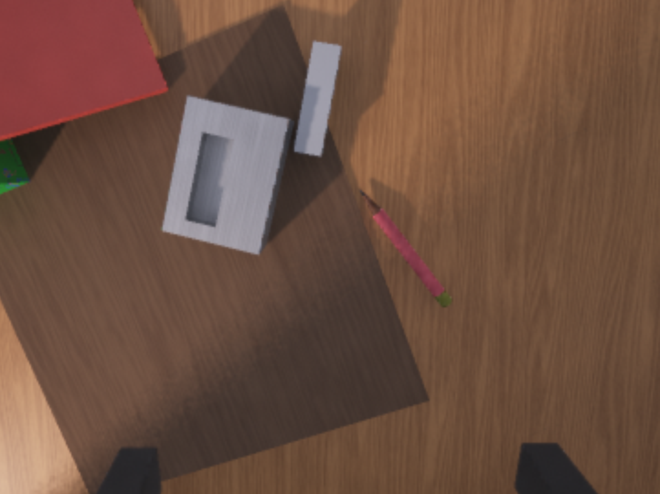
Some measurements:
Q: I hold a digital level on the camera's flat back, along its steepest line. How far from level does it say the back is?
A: 11 degrees
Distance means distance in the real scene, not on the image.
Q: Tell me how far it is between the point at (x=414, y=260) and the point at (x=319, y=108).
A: 111 millimeters
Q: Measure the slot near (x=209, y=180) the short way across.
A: 19 millimeters
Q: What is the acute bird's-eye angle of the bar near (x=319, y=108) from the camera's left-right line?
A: 79 degrees
